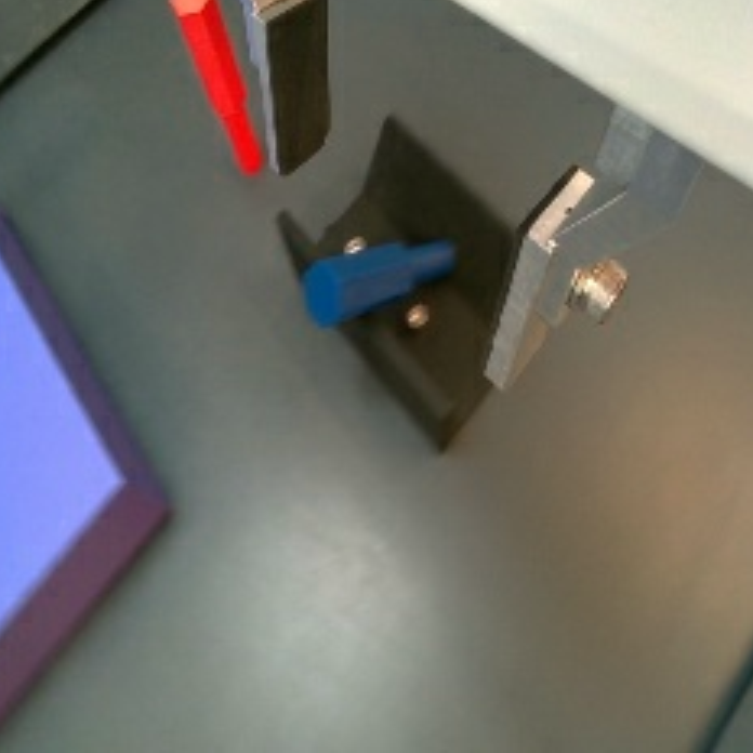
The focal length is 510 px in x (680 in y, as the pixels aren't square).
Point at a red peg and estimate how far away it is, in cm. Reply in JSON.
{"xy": [193, 1], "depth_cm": 25.6}
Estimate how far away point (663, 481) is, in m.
0.255
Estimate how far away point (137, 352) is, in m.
0.312
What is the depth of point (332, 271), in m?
0.214
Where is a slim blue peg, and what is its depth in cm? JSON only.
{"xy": [335, 290], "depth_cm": 21.3}
